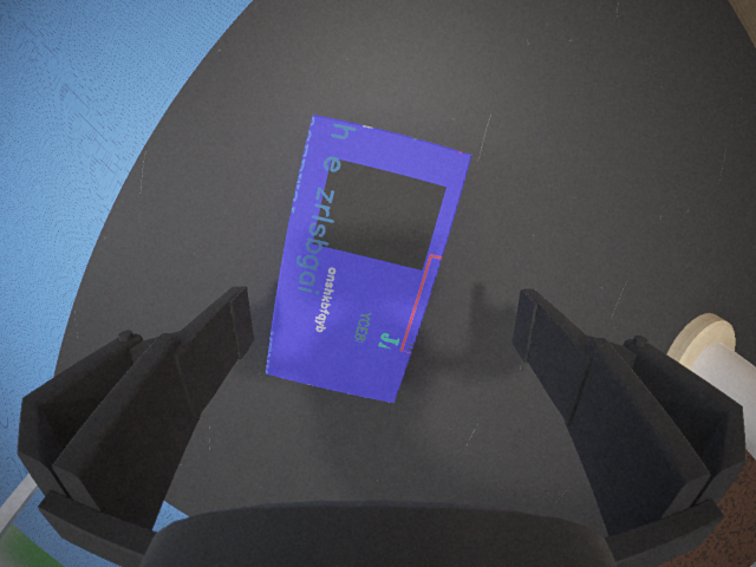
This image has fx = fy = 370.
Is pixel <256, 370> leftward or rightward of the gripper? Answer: I'd say left.
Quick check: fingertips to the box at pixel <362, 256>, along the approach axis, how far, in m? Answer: 0.060 meters along the approach axis.
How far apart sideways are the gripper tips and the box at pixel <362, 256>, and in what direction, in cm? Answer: 1.2 centimeters to the left, more or less.
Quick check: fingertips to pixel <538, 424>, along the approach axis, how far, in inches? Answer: Close to 3.2 inches.
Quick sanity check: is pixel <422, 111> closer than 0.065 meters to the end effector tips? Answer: Nope.
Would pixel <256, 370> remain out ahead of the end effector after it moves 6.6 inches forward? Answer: Nope.
